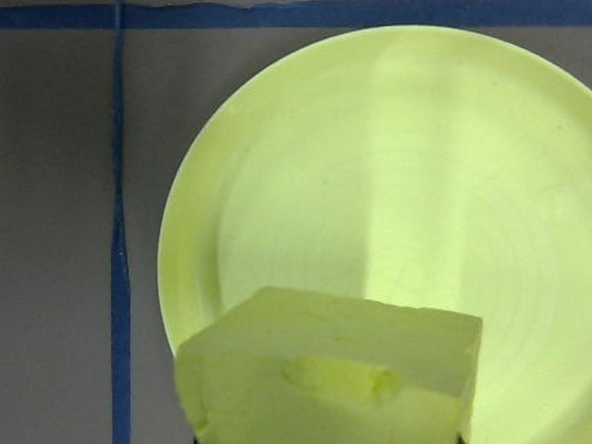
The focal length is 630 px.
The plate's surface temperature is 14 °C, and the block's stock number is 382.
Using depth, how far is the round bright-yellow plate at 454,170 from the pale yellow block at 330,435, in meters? About 0.128m apart.
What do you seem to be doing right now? I seem to be moving a pale yellow block onto or off a plate.
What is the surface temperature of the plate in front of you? The plate's surface temperature is 14 °C.
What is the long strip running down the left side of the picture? blue tape
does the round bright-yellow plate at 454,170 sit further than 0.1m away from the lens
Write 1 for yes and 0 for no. 1
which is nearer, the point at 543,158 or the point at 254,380 Pretty sure it's the point at 254,380.
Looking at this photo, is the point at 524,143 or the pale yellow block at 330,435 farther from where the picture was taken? the point at 524,143
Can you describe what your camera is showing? A pale yellow block with a dented side is held close to the camera above a round yellow-green plate, on a grey surface marked with blue tape.
